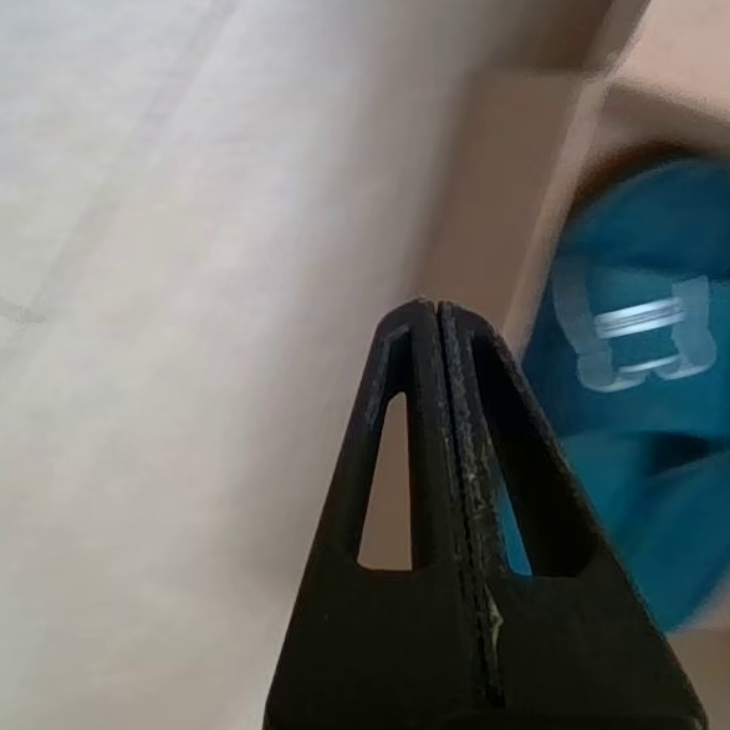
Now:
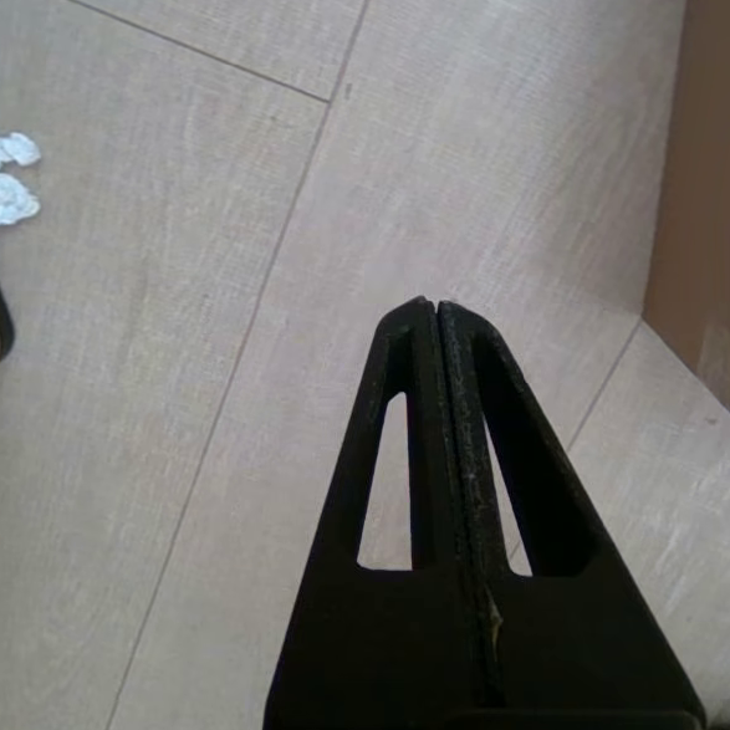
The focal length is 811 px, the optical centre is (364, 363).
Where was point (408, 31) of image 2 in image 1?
[126, 268]
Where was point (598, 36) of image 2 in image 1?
[311, 302]
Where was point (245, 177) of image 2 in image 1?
out of view
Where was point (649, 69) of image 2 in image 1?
[355, 337]
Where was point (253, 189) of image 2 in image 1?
out of view
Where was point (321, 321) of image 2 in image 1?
out of view
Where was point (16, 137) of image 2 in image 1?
out of view
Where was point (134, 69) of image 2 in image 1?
out of view
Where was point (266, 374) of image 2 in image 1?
out of view
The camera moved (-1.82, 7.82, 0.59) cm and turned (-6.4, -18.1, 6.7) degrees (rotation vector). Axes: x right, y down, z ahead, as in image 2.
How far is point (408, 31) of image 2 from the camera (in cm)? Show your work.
In image 1: (126, 268)
Lens distortion: small
With the camera's turn undone = (126, 268) rotated by (6.4, 18.1, -6.7) degrees = (372, 193)
Parallax in y = 193 − 31 = 162 px
Pixels from centre = 193 − 363 = -170 px
Depth = (focal length × move down − pixels from centre × move ahead) / parallax = (811 × 7.82 − (-170) × 0.59) / 162 = (6342.02 − (-100.3)) / 162 = 6442.32 / 162 = 39.8 cm
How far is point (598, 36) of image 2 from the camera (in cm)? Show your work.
In image 1: (311, 302)
Lens distortion: small
With the camera's turn undone = (311, 302) rotated by (6.4, 18.1, -6.7) degrees = (560, 197)
Parallax in y = 197 − 36 = 161 px
Pixels from centre = 197 − 363 = -166 px
Depth = (focal length × move down − pixels from centre × move ahead) / parallax = (811 × 7.82 − (-166) × 0.59) / 161 = (6342.02 − (-97.94)) / 161 = 6439.96 / 161 = 40.0 cm
